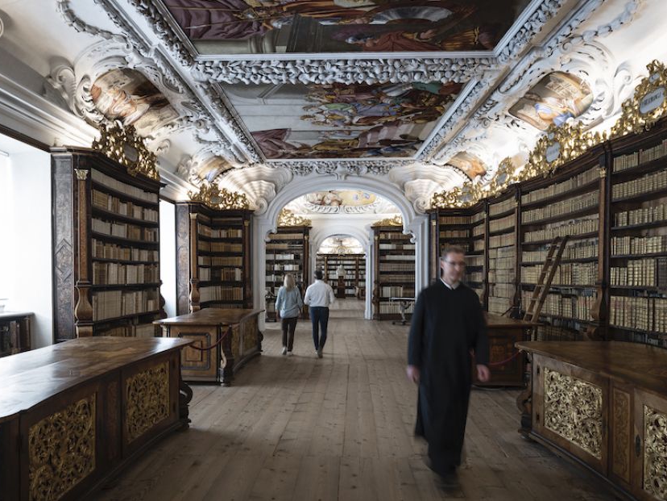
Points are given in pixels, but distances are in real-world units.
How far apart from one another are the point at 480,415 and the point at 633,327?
6.16 ft

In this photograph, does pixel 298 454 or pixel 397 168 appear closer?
pixel 298 454

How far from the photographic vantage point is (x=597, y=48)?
5.98m

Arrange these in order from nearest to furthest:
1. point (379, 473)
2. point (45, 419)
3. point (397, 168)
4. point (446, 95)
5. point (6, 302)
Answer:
point (45, 419), point (379, 473), point (6, 302), point (446, 95), point (397, 168)

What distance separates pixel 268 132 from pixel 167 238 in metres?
3.33

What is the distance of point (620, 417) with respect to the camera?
3.39m

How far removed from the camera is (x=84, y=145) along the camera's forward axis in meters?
6.58

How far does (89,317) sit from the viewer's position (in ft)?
19.3

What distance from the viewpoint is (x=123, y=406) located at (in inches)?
140

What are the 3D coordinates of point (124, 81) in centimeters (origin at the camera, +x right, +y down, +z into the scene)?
(-269, -217, 645)

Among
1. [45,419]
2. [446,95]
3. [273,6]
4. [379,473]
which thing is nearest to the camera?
[45,419]

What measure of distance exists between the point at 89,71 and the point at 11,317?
2964mm

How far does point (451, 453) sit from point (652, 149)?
4.03 m

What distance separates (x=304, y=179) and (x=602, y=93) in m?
7.46

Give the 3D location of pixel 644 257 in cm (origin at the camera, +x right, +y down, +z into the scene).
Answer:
(324, 8, 586)

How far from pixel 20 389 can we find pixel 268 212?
1079 centimetres

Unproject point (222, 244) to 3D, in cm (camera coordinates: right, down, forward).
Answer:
(-274, -14, 1256)

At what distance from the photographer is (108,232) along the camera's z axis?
6605 mm

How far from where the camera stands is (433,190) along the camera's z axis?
1345cm

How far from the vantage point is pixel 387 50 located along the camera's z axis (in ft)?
19.1

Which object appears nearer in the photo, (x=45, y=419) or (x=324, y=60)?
(x=45, y=419)

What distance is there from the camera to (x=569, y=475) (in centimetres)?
388

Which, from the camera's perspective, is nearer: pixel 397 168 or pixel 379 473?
pixel 379 473
